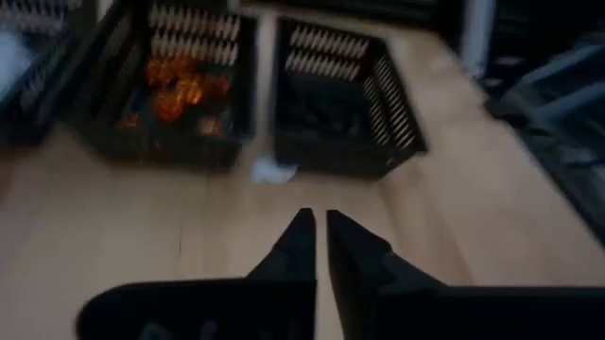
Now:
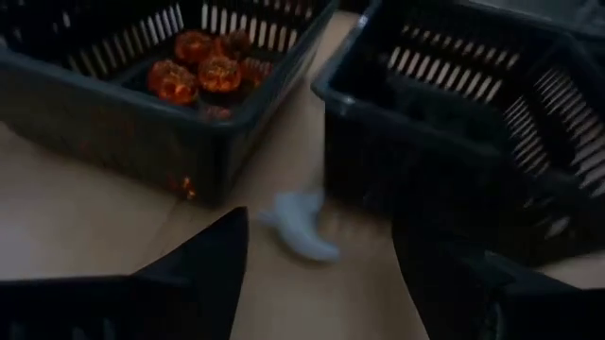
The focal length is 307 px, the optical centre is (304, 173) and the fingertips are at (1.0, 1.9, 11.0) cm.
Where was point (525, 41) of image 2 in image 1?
[367, 39]
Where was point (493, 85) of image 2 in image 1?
[353, 68]
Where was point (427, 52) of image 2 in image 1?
[311, 53]
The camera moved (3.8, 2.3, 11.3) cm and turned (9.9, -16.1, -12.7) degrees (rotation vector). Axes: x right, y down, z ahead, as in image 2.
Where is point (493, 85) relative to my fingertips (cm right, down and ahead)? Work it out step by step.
In image 1: (353, 68)
Lens distortion: small
With the camera's turn undone = (353, 68) rotated by (-9.9, 16.1, 12.7) degrees = (462, 141)
Disparity in y = 141 - 85 = 56 px
Pixels from centre = 141 - 173 = -32 px
Depth = (focal length * move down - pixels from centre * move ahead) / disparity = (307 * 2.3 - (-32) * 11.3) / 56 = (706.1 - (-361.6)) / 56 = 1067.7 / 56 = 19.1 cm
Right of the camera = (x - centre x) * depth / focal length = (493 - 304) * 19.1 / 307 = 11.8 cm
Down from the camera = (y - centre y) * depth / focal length = (85 - 173) * 19.1 / 307 = -5.5 cm
Offset = (right, down, depth) - fingertips = (11.8, -5.5, 19.1) - (1.0, 1.9, 11.0) = (10.8, -7.4, 8.1) cm
Between the fingers? no
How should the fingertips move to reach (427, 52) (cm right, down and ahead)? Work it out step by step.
In image 1: (311, 53)
Lens distortion: small
With the camera's turn undone = (311, 53) rotated by (-9.9, 16.1, 12.7) degrees = (418, 120)
Disparity in y = 120 - 52 = 68 px
Pixels from centre = 120 - 173 = -53 px
Depth = (focal length * move down - pixels from centre * move ahead) / disparity = (307 * 2.3 - (-53) * 11.3) / 68 = (706.1 - (-598.9)) / 68 = 1305 / 68 = 19.2 cm
Right of the camera = (x - centre x) * depth / focal length = (427 - 304) * 19.2 / 307 = 7.7 cm
Down from the camera = (y - centre y) * depth / focal length = (52 - 173) * 19.2 / 307 = -7.6 cm
Offset = (right, down, depth) - fingertips = (7.7, -7.6, 19.2) - (1.0, 1.9, 11.0) = (6.7, -9.5, 8.2) cm
Between the fingers? no
